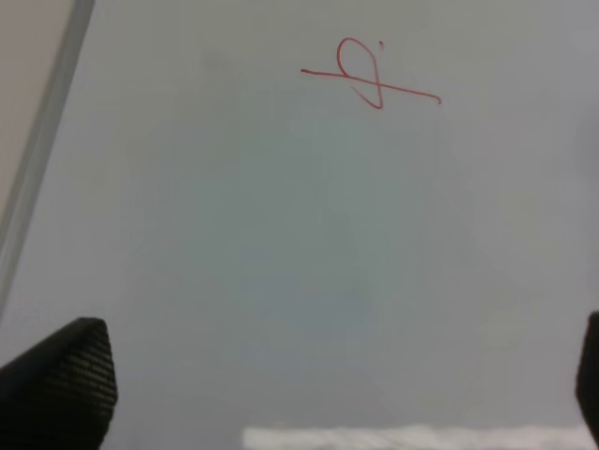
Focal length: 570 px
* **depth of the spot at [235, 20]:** 49.6 centimeters.
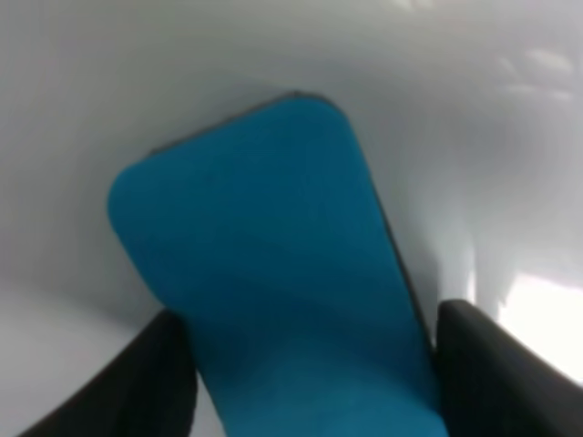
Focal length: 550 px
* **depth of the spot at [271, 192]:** 10.3 centimeters.
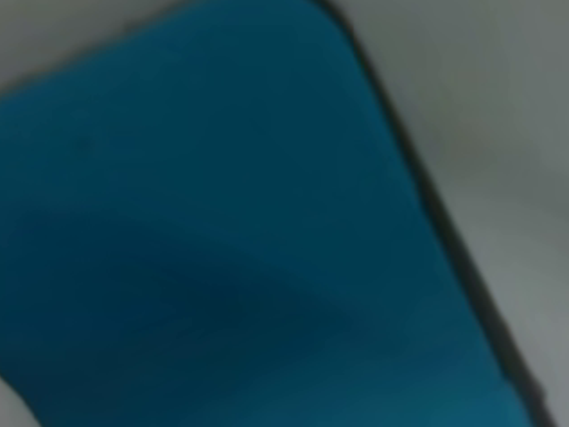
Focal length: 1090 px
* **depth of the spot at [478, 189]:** 11.0 centimeters.
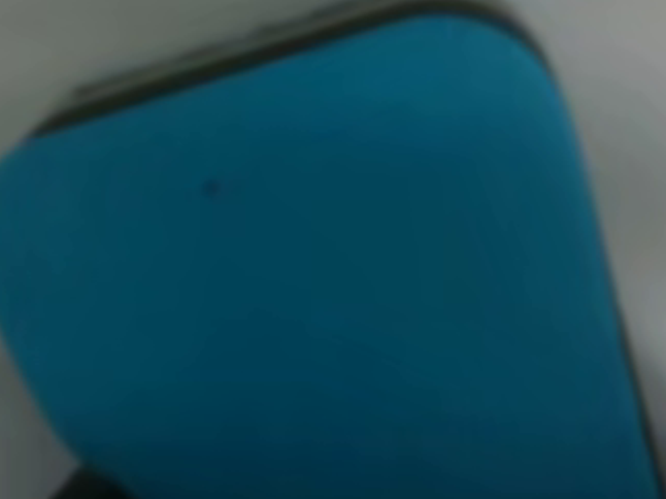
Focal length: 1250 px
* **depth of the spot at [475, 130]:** 9.6 centimeters.
